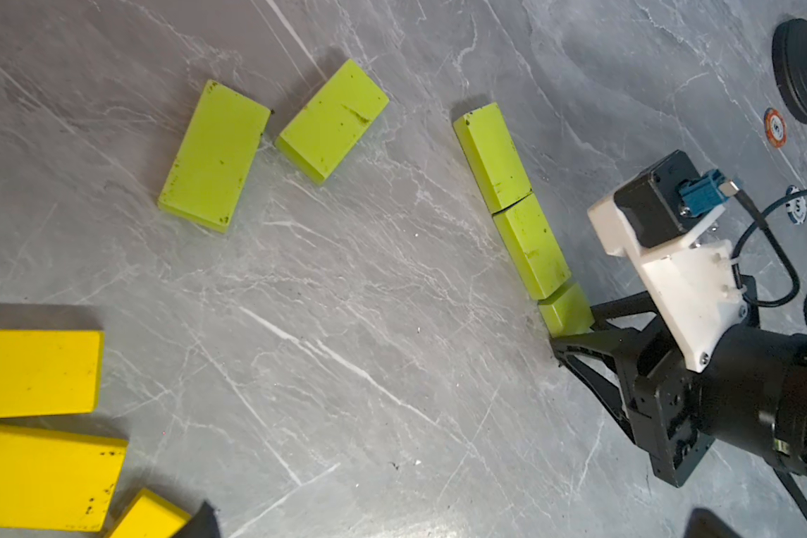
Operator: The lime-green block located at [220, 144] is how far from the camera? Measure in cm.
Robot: 21.8 cm
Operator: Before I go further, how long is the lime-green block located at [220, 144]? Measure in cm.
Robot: 6.0 cm
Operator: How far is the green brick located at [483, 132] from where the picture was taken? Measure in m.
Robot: 0.297 m
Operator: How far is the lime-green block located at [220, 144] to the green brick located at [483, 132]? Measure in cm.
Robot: 15.0 cm
